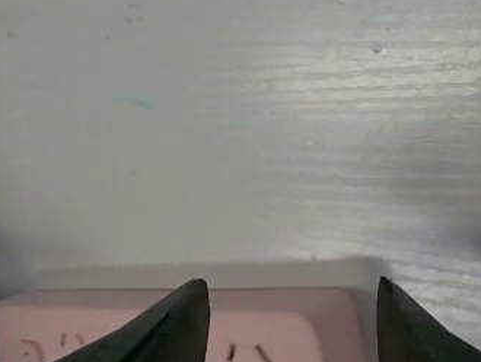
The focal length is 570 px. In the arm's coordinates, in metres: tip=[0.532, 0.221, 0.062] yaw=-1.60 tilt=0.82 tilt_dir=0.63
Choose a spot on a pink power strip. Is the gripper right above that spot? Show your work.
Pink power strip: pixel (287, 361)
Going straight down, the gripper lands at: (367, 253)
Error right in the image ≈ -0.012 m
Error up in the image ≈ -0.029 m
Image right, in the arm's axes = (cos(yaw), sin(yaw)) = (cos(-1.60), sin(-1.60)) = (-0.029, -1.000)
Image up, in the arm's axes = (-sin(yaw), cos(yaw)) = (1.000, -0.029)
Move = error right * image right + error up * image up = -0.012 * (-0.029, -1.000) + (-0.029) * (1.000, -0.029) = (-0.029, 0.013) m
Target = tip + move = (0.532, 0.221) + (-0.029, 0.013) = (0.503, 0.234) m
Distance to move = sqrt((-0.029)^2 + 0.013^2) = 0.032 m
Lined up (within 0.02 m)? 0.032 >= 0.02, so no
